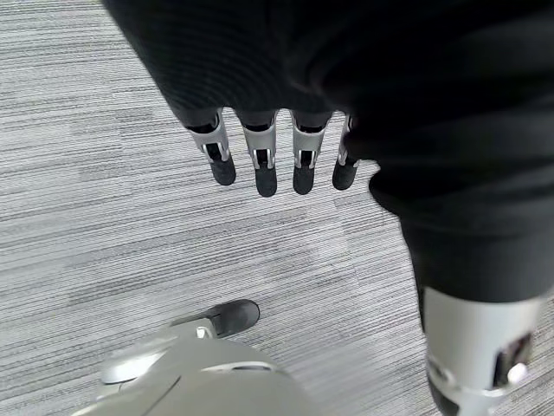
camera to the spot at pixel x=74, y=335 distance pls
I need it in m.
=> 0.480 m.
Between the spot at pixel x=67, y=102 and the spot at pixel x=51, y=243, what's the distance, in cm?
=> 29.1 cm.
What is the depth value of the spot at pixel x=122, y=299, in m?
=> 0.503 m.
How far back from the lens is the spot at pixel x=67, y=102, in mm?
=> 555 mm.
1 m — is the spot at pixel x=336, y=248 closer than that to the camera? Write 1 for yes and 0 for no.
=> 1
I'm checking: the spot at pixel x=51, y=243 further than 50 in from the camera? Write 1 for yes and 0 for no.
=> 0
